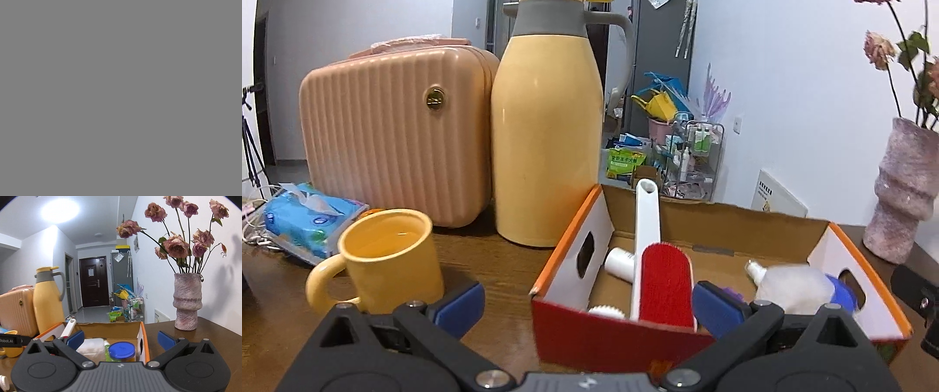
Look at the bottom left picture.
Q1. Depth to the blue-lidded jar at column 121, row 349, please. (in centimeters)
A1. roughly 26.5 centimeters

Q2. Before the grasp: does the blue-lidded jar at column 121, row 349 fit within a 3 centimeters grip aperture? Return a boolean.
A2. false

